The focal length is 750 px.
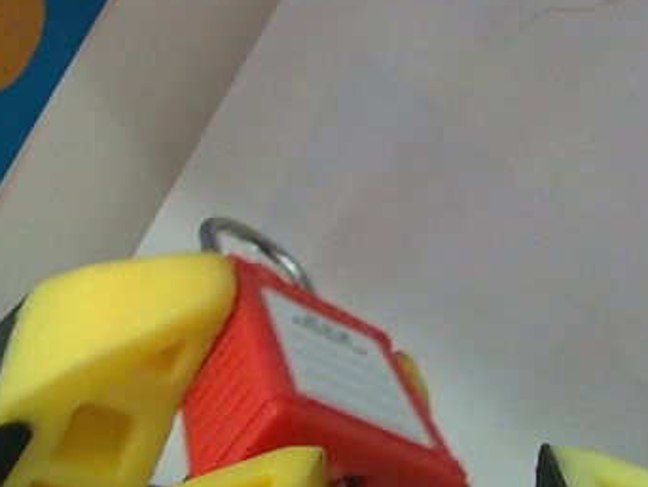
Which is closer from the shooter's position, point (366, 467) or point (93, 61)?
point (366, 467)

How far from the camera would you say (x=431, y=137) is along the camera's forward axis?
0.429 metres

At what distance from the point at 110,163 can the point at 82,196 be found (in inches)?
1.62

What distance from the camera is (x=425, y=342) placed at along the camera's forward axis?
35.9cm

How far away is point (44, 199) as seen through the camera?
75.0 cm

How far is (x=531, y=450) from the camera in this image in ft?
0.928

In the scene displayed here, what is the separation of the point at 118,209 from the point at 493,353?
0.543m

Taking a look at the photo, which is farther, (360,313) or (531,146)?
(360,313)

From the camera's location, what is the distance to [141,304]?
12.1 centimetres

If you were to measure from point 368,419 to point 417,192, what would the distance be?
1.037 ft

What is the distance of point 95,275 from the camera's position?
0.130 m

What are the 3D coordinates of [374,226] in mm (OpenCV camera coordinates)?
(30, -10, 438)

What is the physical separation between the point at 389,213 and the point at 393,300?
60mm

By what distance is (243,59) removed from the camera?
0.797 meters

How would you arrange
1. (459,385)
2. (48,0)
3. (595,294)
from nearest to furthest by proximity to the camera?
(595,294) → (459,385) → (48,0)

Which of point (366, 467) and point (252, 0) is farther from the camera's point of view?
point (252, 0)

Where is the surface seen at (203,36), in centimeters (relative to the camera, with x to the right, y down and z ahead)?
(-12.1, -21.1, 77.5)

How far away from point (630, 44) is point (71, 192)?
0.577 m

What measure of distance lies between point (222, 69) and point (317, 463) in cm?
73.9

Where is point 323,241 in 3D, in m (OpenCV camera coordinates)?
(0.001, -0.001, 0.477)

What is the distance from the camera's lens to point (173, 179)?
0.796 metres

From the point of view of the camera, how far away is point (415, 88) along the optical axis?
0.466 meters

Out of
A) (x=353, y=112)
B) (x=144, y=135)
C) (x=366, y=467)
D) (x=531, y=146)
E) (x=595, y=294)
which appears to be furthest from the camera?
(x=144, y=135)
